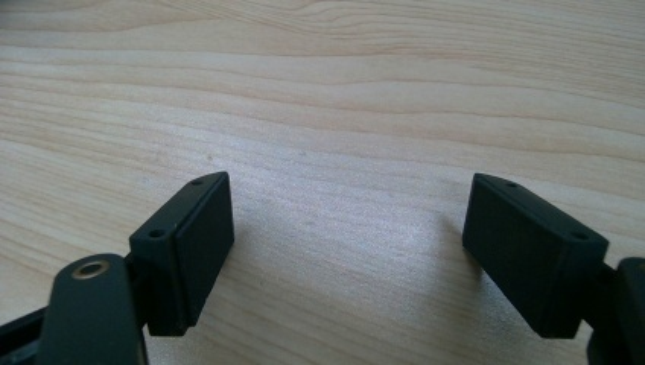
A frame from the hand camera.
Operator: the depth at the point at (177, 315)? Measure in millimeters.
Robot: 60 millimeters.
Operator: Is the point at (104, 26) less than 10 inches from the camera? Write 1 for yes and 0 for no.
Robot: 1
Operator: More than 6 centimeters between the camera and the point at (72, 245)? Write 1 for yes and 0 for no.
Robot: 1
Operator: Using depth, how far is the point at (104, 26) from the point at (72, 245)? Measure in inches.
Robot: 4.1 inches.
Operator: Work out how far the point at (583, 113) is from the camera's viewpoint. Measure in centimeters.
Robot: 12.5 centimeters.
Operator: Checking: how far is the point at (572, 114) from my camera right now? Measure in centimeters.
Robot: 12.5 centimeters.
